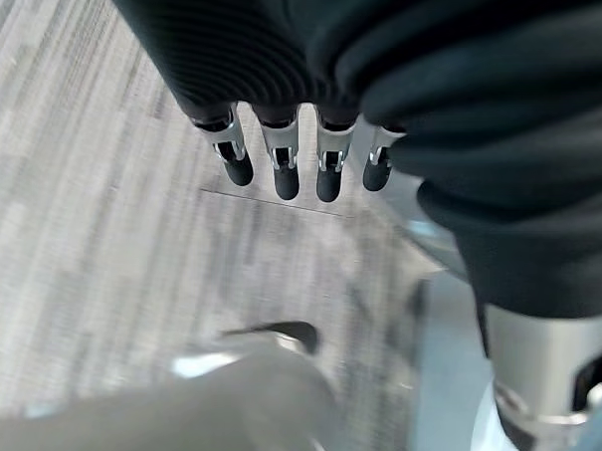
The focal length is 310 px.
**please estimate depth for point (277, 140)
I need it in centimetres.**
Around 14.9 centimetres.

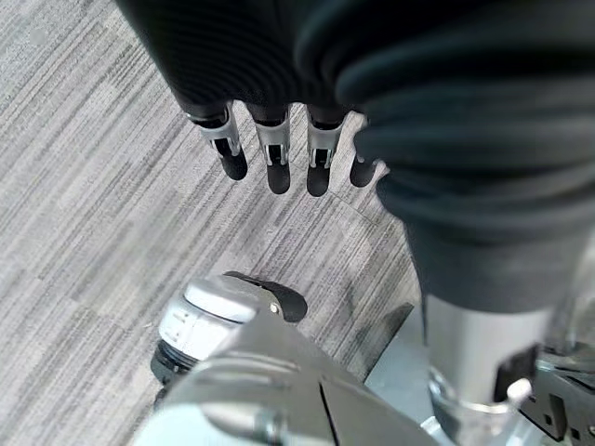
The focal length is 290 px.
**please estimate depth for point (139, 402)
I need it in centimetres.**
Around 50.3 centimetres.

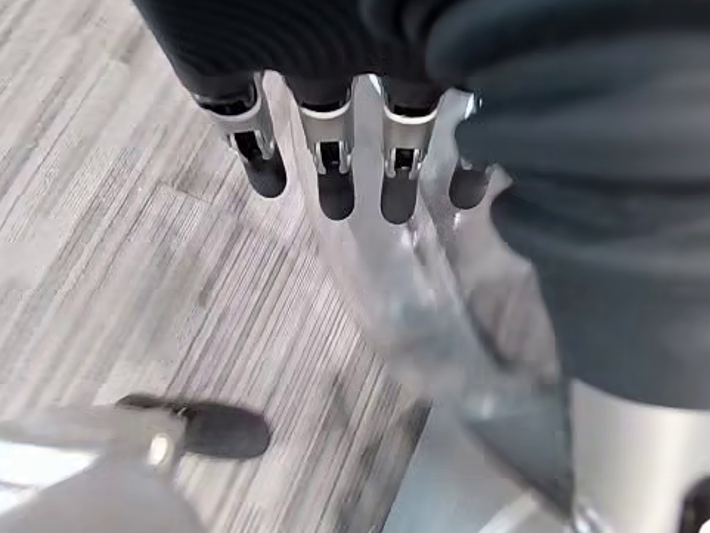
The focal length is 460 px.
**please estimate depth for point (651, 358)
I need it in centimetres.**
Around 5.9 centimetres.

